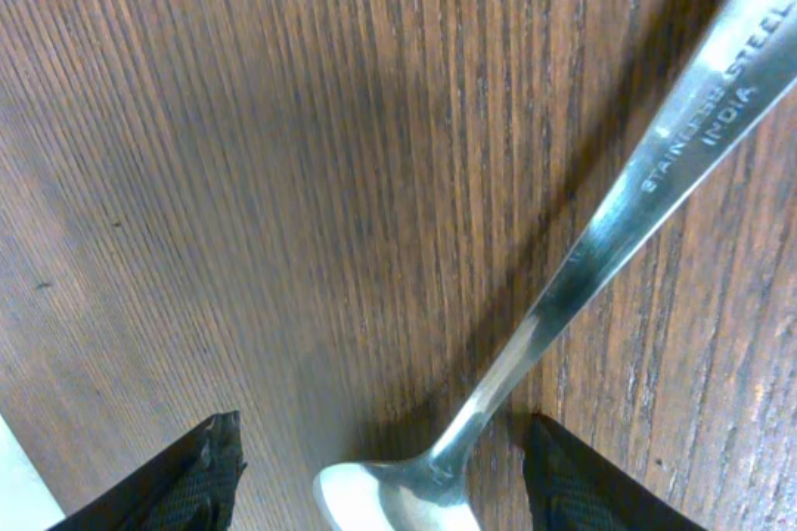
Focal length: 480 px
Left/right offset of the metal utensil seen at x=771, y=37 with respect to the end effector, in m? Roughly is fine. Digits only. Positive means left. -0.04
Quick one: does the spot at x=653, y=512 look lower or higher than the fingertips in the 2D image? lower
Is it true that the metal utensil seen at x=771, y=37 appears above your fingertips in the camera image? yes
